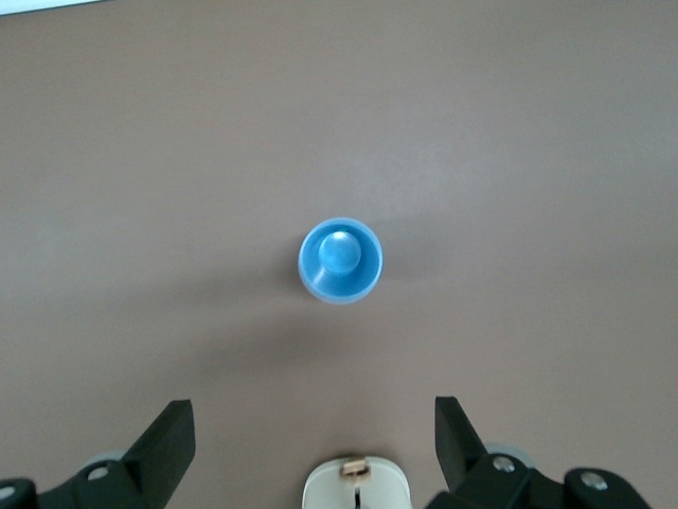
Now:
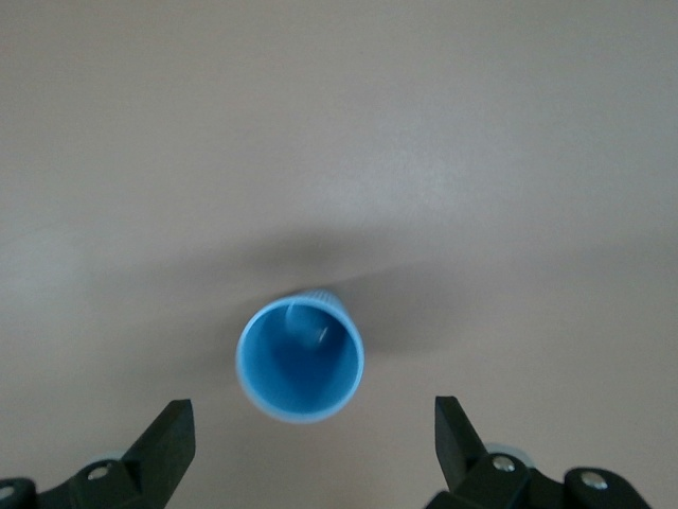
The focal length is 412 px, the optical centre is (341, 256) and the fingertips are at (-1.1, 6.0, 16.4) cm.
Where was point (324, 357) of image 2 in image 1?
[352, 273]
